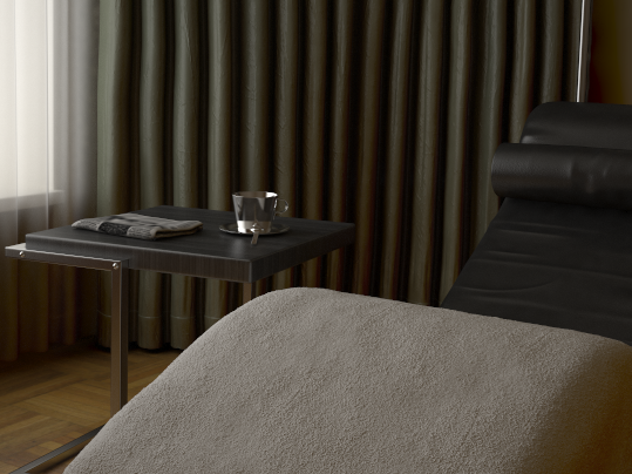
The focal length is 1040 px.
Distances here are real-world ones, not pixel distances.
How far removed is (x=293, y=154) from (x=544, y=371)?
1.84 metres

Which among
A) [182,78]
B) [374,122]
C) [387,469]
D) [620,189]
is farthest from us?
[374,122]

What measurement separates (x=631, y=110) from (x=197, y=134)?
125 centimetres

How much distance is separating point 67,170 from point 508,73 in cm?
139

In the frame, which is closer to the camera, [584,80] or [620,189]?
[620,189]

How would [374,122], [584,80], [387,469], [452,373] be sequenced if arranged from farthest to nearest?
[374,122] > [584,80] > [452,373] > [387,469]

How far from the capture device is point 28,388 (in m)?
2.80

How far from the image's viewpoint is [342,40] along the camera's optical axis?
122 inches

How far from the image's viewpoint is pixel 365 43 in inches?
124

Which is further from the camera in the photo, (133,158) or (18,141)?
(133,158)

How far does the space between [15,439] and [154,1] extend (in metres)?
1.25

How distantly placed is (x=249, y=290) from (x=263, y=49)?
846 millimetres

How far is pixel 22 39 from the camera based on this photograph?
2833mm

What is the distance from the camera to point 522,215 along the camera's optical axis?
2420mm

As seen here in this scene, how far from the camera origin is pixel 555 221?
2370 millimetres

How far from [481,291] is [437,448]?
3.36 ft

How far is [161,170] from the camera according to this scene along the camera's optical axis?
3.05 metres

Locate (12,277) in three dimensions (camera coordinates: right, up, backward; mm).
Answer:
(-820, -107, -2862)

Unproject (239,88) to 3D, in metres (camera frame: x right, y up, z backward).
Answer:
(-0.23, 0.44, -3.07)

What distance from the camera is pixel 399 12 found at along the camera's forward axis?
10.4 feet

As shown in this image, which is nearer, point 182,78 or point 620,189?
point 620,189

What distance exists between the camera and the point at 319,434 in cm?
132

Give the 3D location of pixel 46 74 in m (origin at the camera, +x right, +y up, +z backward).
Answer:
(-0.74, 0.45, -2.86)
